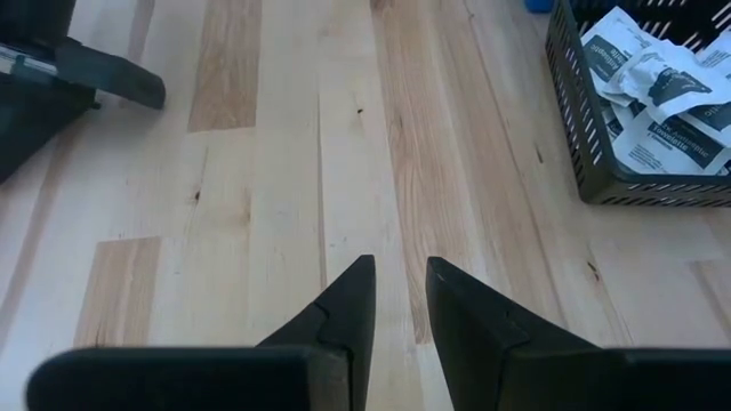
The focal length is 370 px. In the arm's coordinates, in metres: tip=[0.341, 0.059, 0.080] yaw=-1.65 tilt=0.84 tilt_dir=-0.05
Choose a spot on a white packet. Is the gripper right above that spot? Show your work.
White packet: at (658, 148)
Where the gripper would land: (394, 325)
Error right in the image ≈ 0.154 m
Error up in the image ≈ 0.095 m
Image right, in the arm's axes = (cos(yaw), sin(yaw)) = (cos(-1.65), sin(-1.65)) = (-0.079, -0.997)
Image up, in the arm's axes = (-sin(yaw), cos(yaw)) = (0.997, -0.079)
Move = error right × image right + error up × image up = 0.154 × (-0.079, -0.997) + 0.095 × (0.997, -0.079) = (0.083, -0.161) m
New position = tip + move = (0.341, 0.059) + (0.083, -0.161) = (0.424, -0.102) m
Distance to move = √(0.083² + (-0.161)²) = 0.181 m
Lined up (within 0.02 m)? 0.181 ≥ 0.02, so no
